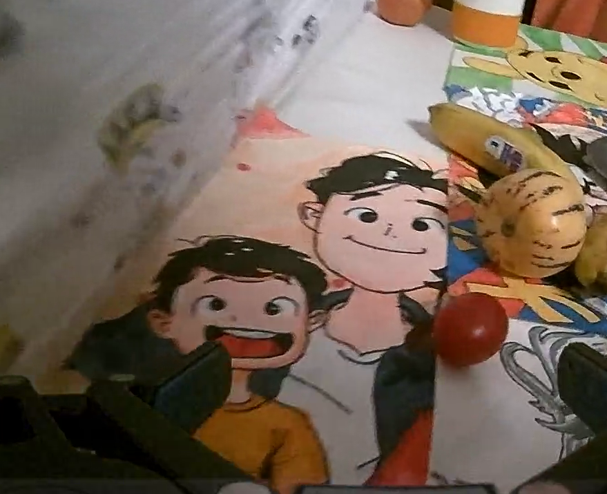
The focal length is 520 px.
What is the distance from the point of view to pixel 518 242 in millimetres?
211

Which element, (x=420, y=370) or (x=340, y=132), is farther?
(x=340, y=132)

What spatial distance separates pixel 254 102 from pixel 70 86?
16.3 centimetres

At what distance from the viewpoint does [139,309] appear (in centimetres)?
20.3

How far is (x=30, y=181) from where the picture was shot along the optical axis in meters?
0.11

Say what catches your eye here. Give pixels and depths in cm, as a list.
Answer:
- cartoon-print table cover (372,233): 26.0 cm
- orange-and-white jar (492,3): 47.3 cm
- striped yellow melon (530,221): 20.3 cm
- red tomato (469,329): 18.2 cm
- reddish fruit (405,0): 52.5 cm

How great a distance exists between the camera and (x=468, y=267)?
0.24 meters

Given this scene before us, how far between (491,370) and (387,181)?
14.3cm

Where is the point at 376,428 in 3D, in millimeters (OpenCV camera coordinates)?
(24, 65, 173)

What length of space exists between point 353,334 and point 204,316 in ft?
0.20

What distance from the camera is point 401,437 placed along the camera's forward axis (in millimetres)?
169

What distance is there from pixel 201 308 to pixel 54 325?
81mm

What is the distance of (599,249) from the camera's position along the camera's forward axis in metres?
0.21

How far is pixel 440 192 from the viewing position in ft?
0.95

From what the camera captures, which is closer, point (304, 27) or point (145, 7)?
point (145, 7)

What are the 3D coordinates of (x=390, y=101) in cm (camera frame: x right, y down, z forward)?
(6.6, -11.3, 38.3)

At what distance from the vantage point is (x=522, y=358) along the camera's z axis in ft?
0.63

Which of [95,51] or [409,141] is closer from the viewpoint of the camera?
[95,51]
